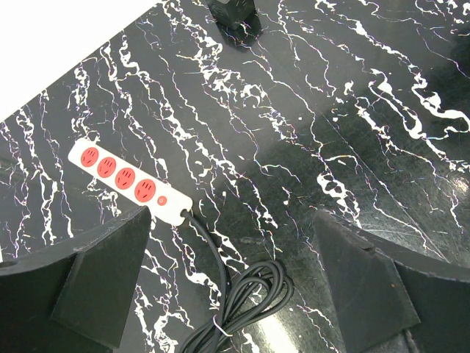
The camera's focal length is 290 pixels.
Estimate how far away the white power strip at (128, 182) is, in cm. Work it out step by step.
Actual span ≈ 4.4 cm
Edge pixels: (122, 194), (136, 168)
Apparent span = √((136 - 122)² + (194 - 168)²) = 30 px
Depth = focal length · actual span / apparent span = 290 · 4.4 / 30 = 42.5 cm
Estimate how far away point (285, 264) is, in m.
0.36
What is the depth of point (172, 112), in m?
0.49
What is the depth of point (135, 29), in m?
0.58
